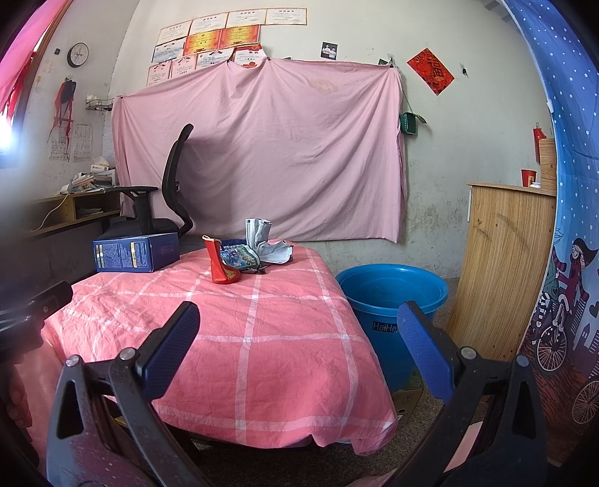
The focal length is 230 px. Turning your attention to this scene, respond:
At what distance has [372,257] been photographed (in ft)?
4.775

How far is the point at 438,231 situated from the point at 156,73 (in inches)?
92.85

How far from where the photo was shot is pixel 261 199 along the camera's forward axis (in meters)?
1.312

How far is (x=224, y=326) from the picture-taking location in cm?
25.4

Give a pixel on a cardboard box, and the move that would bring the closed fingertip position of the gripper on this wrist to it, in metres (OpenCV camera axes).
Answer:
(410, 401), offset (0.310, 0.404, 0.317)

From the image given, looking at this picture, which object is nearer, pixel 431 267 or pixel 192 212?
pixel 192 212

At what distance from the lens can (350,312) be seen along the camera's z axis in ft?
0.986

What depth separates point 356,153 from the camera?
49.56 inches

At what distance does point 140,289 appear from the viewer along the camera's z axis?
343 millimetres

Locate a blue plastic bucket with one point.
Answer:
(393, 296)

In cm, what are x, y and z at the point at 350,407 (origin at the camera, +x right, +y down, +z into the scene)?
(5.0, 15.1, 16.0)

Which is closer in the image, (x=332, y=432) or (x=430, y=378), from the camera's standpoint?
(x=430, y=378)

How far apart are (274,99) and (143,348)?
1425mm

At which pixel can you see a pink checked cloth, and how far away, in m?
[262,337], 0.235 m

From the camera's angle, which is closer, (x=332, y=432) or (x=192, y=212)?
(x=332, y=432)

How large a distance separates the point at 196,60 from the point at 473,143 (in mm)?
2125

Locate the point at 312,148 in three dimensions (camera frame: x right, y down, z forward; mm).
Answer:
(96, -519, 1264)

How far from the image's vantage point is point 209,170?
1266 millimetres

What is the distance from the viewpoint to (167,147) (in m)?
1.207

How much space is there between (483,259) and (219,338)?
0.835 metres

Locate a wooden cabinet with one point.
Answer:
[502,270]

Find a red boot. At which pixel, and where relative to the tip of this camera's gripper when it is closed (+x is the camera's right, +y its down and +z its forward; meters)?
(221, 266), offset (-0.122, 0.010, 0.233)

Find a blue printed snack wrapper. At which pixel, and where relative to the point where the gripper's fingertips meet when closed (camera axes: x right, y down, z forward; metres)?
(240, 257), offset (-0.111, 0.001, 0.318)
